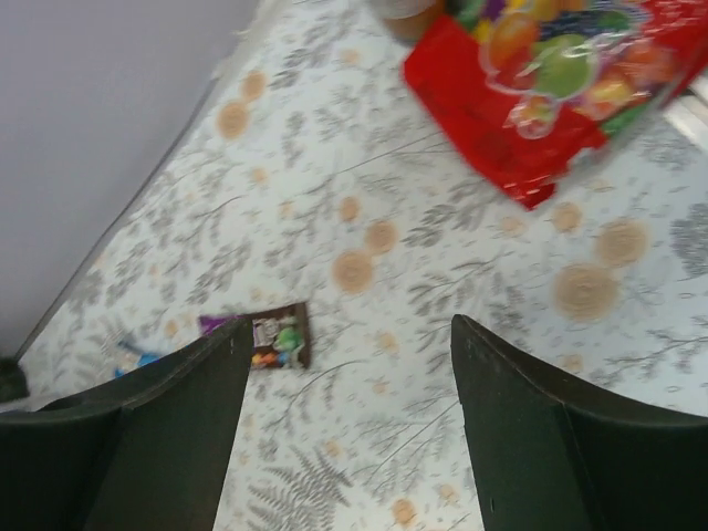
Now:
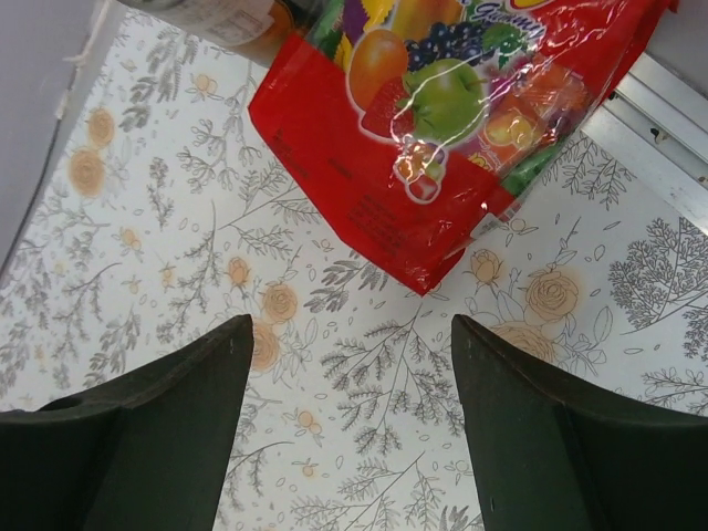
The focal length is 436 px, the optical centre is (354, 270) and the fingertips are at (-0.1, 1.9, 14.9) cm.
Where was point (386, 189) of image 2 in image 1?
[505, 128]
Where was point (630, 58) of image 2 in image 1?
[706, 54]
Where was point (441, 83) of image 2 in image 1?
[560, 52]
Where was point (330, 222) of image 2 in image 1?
[458, 149]
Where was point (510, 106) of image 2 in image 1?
[611, 73]
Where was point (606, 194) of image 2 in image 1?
[676, 163]
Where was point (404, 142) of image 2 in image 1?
[525, 94]
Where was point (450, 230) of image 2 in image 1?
[556, 157]
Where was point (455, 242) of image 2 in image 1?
[557, 168]
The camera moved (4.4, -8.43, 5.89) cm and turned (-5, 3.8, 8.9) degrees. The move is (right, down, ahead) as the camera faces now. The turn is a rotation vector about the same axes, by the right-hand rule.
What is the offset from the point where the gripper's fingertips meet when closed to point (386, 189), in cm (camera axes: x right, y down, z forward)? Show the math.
Match in image 1: (505, 128)
Lens distortion: small
Without the rotation = (505, 128) rotated by (5, -3.8, -8.9) degrees = (451, 68)
Disparity in y = 68 − 189 = -121 px
Pixels from centre = 68 − 270 = -202 px
Depth = (focal length × move down − pixels from centre × move ahead) ÷ disparity = (436 × (-8.43) − (-202) × 5.89) ÷ (-121) = (-3675.48 − (-1189.78)) ÷ (-121) = -2485.7 ÷ (-121) = 20.5 cm
Right of the camera = (x − centre x) × depth ÷ focal length = (386 − 354) × 20.5 ÷ 436 = 1.5 cm
Down from the camera = (y − centre y) × depth ÷ focal length = (189 − 270) × 20.5 ÷ 436 = -3.8 cm
From the fingertips = (right, down, depth) − fingertips = (1.5, -3.8, 20.5) − (-0.1, 1.9, 14.9) = (1.6, -5.7, 5.6) cm
Would closing now pinch that exact spot? no
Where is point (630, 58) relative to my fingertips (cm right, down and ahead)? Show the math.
Match in image 1: (706, 54)
Lens distortion: small
Without the rotation = (706, 54) rotated by (5, -3.8, -8.9) degrees = (638, -35)
Disparity in y = -35 − 58 = -93 px
Pixels from centre = -35 − 270 = -305 px
Depth = (focal length × move down − pixels from centre × move ahead) ÷ disparity = (436 × (-8.43) − (-305) × 5.89) ÷ (-93) = (-3675.48 − (-1796.45)) ÷ (-93) = -1879.03 ÷ (-93) = 20.2 cm
Right of the camera ≈ 13.0 cm
Down from the camera ≈ -10.0 cm
From the fingertips = (right, down, depth) − fingertips = (13.0, -10.0, 20.2) − (-0.1, 1.9, 14.9) = (13.1, -11.9, 5.3) cm
Would closing now pinch that exact spot? no
